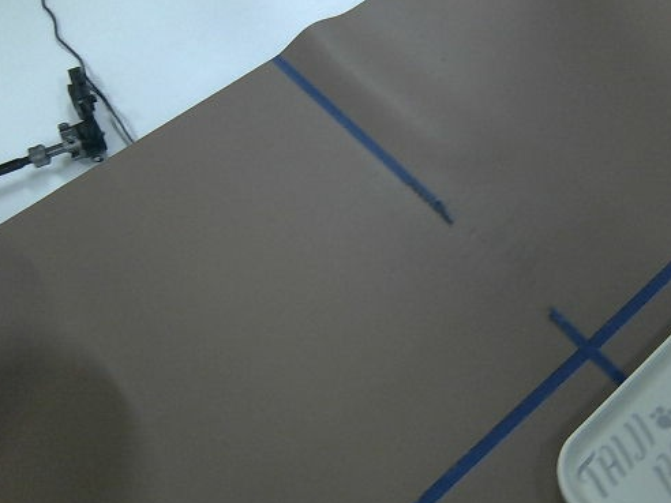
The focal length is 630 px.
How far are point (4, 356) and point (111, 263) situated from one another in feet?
0.34

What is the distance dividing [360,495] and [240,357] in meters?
0.14

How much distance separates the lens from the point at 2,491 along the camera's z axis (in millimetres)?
442

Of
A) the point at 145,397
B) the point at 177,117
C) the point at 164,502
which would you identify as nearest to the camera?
the point at 164,502

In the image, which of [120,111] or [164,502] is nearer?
[164,502]

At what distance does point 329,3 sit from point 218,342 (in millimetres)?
398

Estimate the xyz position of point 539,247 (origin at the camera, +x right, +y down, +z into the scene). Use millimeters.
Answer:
(170, -3, 522)

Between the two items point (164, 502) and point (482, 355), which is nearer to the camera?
point (164, 502)

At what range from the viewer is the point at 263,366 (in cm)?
48.1

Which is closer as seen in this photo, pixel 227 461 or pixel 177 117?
pixel 227 461

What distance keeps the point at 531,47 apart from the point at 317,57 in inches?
8.52

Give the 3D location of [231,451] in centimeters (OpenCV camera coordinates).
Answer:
(-7.4, 14.2, 45.1)

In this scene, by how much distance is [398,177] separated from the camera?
56.2 cm

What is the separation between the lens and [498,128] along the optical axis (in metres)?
0.58

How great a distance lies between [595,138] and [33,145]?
0.52 m

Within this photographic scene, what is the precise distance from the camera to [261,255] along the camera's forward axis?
0.53 metres

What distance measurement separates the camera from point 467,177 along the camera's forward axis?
22.01 inches

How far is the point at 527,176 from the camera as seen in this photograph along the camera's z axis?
55.8cm

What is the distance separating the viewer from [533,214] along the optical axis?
53.8 cm

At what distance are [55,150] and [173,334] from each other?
219 mm

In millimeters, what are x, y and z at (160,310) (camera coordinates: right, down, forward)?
(-138, 46, 506)

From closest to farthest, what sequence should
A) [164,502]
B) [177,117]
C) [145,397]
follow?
[164,502]
[145,397]
[177,117]

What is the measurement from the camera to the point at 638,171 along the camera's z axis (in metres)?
0.56
